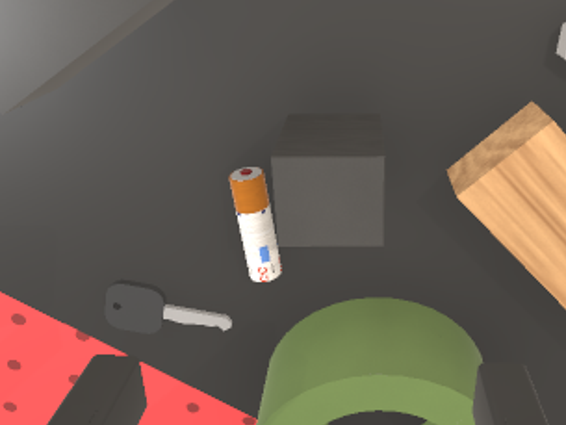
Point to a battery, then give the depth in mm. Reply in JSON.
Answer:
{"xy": [255, 223], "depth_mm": 220}

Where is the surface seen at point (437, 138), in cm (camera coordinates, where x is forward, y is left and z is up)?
(20.5, -6.4, 3.1)

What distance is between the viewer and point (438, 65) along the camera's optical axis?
0.190 m

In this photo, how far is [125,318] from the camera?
0.268m

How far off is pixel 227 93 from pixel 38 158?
88mm

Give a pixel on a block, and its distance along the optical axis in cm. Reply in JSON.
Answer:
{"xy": [329, 180], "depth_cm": 17.0}

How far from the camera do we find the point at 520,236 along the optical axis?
19.4cm

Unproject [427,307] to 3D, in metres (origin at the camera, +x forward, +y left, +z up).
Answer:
(0.246, -0.071, -0.046)

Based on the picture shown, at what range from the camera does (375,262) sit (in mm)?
238

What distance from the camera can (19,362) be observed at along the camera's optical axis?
29.5 centimetres

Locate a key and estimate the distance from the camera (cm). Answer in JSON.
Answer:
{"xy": [151, 309], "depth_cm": 26.3}

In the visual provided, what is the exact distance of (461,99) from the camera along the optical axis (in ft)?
0.641

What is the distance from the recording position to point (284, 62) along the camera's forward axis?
199 mm

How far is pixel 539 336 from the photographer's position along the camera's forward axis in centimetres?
24.7
